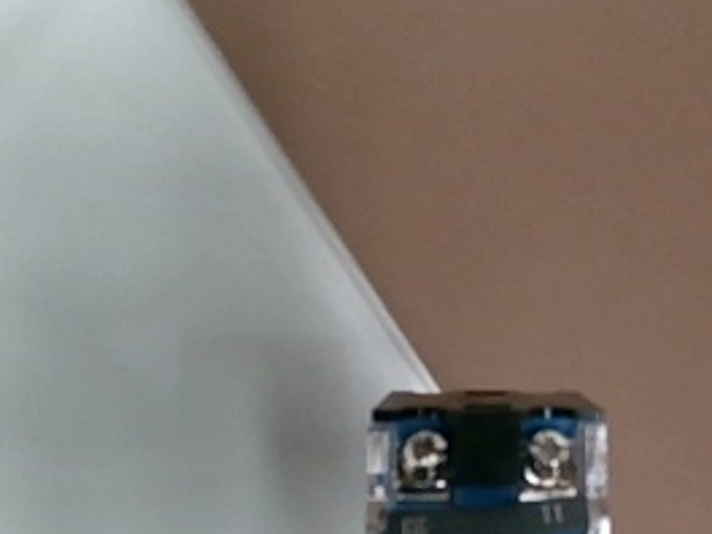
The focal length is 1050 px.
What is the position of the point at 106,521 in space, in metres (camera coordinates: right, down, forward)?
(-0.063, 0.066, 0.285)

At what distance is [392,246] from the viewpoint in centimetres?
42.7

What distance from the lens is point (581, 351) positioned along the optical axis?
418 millimetres

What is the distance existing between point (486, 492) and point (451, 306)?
0.290 m

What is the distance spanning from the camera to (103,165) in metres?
0.299

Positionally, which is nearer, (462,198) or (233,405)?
(233,405)

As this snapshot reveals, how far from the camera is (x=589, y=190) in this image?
42.7cm

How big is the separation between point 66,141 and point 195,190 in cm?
3.6

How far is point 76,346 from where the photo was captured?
292 millimetres

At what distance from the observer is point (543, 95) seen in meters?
0.434

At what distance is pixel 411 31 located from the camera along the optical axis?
0.440 meters

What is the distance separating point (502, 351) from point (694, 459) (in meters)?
0.091

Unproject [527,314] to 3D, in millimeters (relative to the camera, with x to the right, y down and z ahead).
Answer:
(70, 19, 420)

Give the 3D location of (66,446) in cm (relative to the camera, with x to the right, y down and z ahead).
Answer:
(-7.3, 4.7, 28.9)

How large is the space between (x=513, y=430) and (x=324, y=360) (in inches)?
6.15

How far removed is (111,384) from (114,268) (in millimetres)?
31

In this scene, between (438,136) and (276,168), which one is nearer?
(276,168)

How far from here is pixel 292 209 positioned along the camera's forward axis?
11.60 inches

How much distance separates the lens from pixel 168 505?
0.285 m

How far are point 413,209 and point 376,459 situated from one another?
0.966ft

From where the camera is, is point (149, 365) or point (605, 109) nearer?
point (149, 365)
